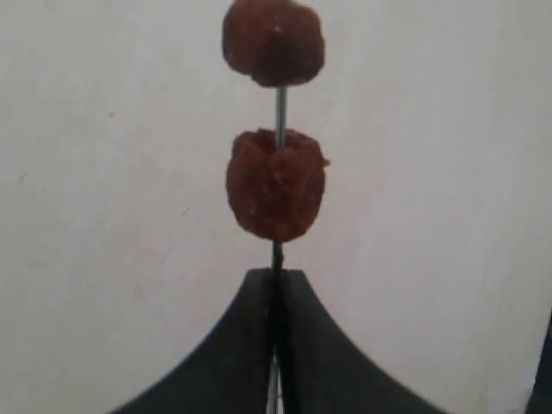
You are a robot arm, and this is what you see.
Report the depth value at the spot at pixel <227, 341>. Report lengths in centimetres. ~7.9 cm.
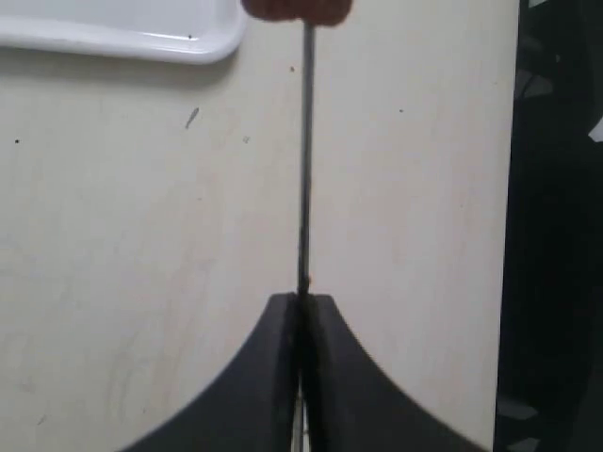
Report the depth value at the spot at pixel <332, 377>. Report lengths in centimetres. ~7.9 cm.
